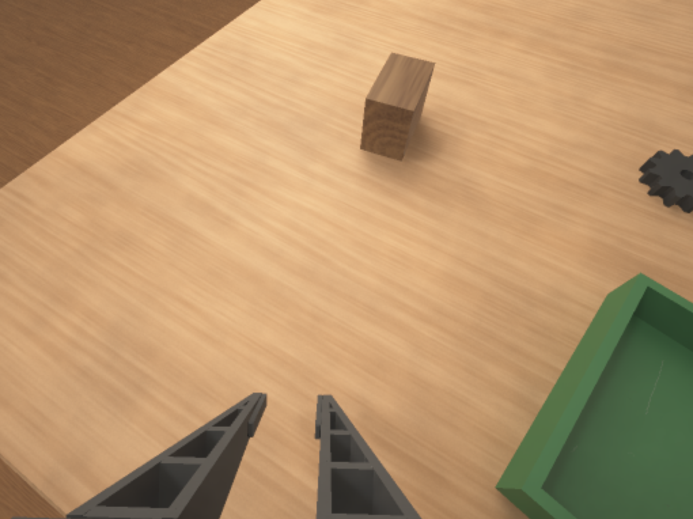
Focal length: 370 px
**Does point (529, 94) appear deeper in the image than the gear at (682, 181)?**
yes

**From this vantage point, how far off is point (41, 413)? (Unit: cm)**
18.2

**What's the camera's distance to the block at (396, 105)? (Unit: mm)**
247

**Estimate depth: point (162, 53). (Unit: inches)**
71.8

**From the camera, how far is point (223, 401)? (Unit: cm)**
19.0

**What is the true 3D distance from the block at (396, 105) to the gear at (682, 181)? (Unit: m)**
0.208

